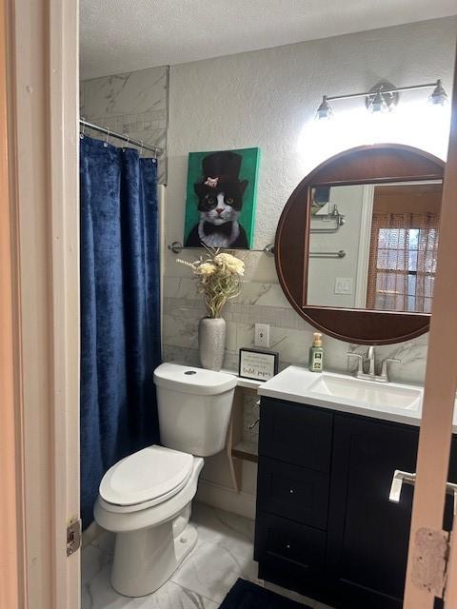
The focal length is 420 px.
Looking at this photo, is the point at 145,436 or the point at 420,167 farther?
the point at 145,436

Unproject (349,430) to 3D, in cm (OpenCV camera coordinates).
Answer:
(45, 47, 156)

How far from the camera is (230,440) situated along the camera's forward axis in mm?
2152

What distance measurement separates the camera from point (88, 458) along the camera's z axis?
191 cm

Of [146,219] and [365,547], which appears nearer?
[365,547]

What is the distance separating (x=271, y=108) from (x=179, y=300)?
1.10 meters

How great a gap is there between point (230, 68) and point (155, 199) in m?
0.76

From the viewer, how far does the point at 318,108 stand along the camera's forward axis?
190cm

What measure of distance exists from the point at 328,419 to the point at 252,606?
2.78 ft

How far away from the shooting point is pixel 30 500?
0.67 m

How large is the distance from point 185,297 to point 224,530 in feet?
4.09

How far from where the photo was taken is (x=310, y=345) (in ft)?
6.68

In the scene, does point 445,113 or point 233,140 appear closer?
point 445,113

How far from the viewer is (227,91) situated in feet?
6.98

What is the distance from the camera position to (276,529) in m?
1.75

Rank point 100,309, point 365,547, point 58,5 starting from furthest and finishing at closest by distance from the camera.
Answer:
point 100,309
point 365,547
point 58,5

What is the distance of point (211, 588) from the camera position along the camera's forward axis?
1789 millimetres

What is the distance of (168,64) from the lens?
223 centimetres

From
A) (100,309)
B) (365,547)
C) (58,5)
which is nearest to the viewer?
(58,5)

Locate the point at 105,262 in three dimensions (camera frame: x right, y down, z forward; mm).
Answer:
(-575, -198, 1942)

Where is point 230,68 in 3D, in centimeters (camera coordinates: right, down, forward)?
(1, -120, 211)

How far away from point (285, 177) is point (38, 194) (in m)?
1.56

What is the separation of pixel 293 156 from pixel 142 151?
0.89 m
